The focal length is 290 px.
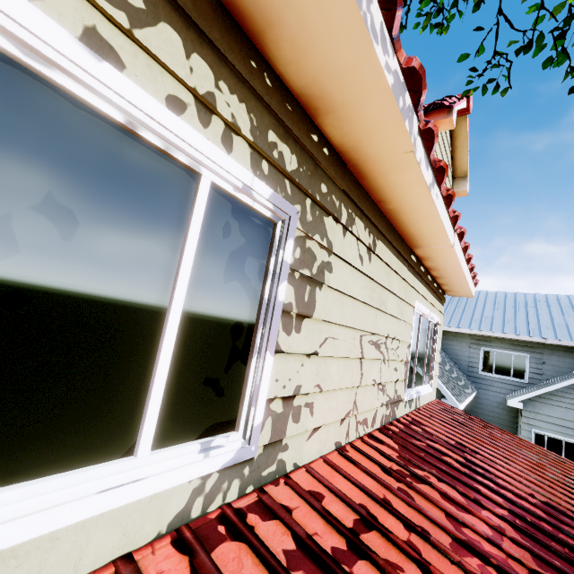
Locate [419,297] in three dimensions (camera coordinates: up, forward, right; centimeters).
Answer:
(-15, 429, 198)

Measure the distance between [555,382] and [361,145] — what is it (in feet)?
49.3

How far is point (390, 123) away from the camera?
172 centimetres

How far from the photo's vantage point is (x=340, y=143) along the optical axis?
1.98 m

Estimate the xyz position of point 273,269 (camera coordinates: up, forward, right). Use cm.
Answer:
(10, 162, -8)

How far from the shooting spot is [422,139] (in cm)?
230

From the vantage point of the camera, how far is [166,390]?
117 cm

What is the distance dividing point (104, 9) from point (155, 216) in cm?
62

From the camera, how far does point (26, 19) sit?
74cm

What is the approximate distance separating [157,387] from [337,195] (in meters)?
1.71

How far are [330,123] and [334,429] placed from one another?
7.26 ft

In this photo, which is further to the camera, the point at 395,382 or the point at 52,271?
the point at 395,382

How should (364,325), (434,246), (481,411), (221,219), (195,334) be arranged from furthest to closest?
(481,411) > (434,246) > (364,325) > (221,219) > (195,334)

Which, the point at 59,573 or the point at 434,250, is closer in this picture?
the point at 59,573

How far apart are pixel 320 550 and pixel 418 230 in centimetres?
293

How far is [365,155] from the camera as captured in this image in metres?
2.06

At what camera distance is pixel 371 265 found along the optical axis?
271 cm

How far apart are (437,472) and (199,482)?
227 centimetres

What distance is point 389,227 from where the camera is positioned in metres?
3.07

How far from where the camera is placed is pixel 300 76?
1514mm

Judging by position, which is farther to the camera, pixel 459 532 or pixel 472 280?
pixel 472 280

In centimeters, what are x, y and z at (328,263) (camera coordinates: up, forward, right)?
(17, 207, 30)

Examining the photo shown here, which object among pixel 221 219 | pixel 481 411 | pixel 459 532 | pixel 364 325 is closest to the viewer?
pixel 221 219
